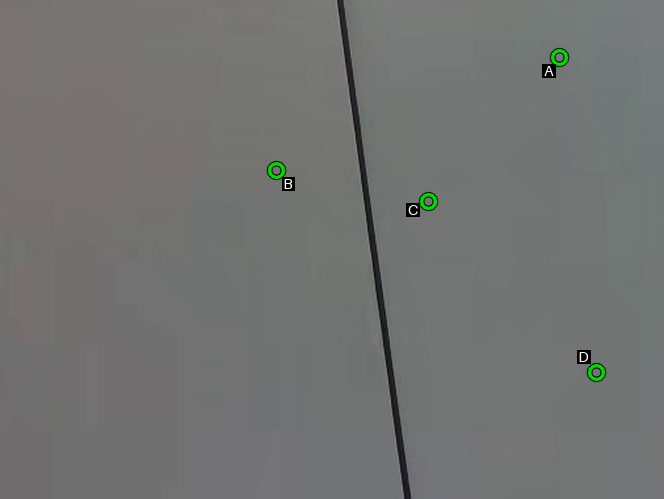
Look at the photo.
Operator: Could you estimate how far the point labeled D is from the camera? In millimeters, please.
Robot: 462 millimeters
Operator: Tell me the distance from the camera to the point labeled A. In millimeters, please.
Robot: 496 millimeters
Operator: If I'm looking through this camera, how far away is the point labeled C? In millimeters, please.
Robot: 472 millimeters
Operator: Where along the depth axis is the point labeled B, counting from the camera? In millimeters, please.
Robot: 461 millimeters
